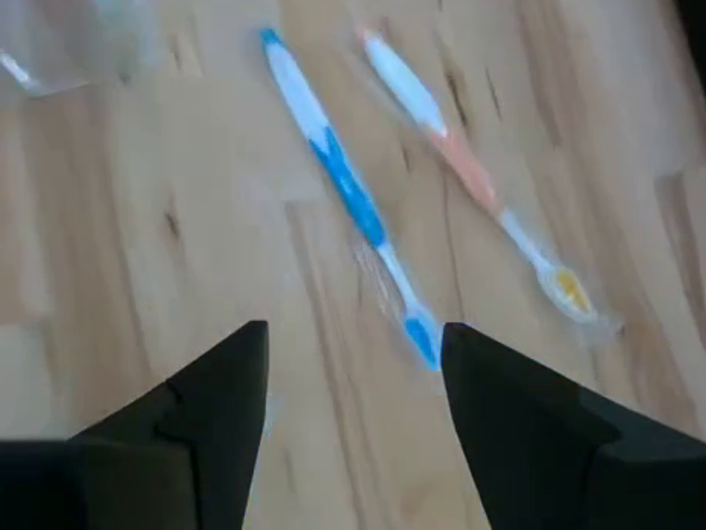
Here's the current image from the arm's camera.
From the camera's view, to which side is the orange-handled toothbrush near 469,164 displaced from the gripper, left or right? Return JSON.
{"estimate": "right"}
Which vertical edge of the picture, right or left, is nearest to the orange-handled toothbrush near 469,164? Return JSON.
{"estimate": "right"}
